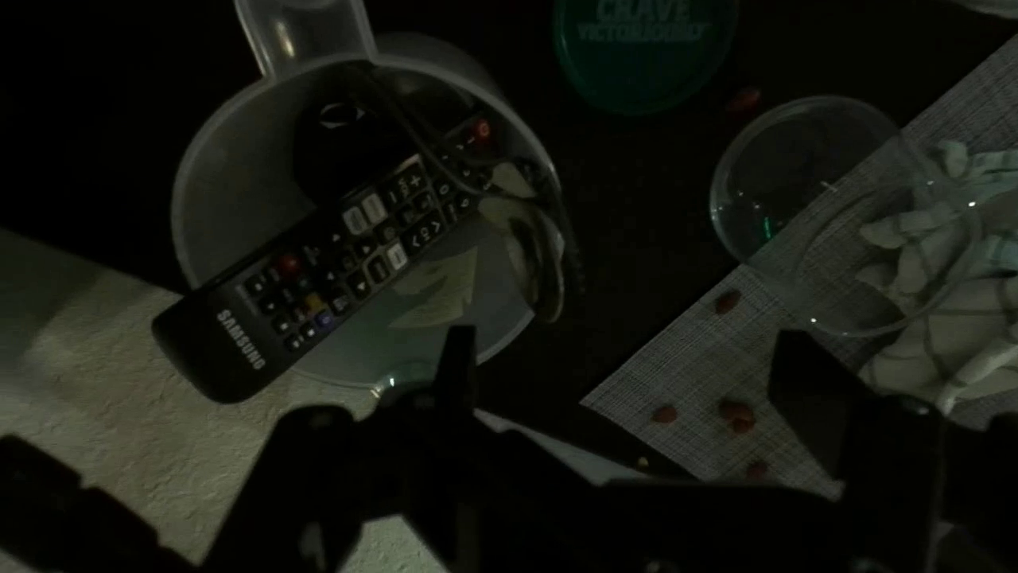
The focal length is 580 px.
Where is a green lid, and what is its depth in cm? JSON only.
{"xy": [641, 48], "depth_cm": 27.2}
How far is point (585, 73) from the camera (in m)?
0.28
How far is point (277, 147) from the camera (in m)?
0.24
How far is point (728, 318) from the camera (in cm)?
36.3
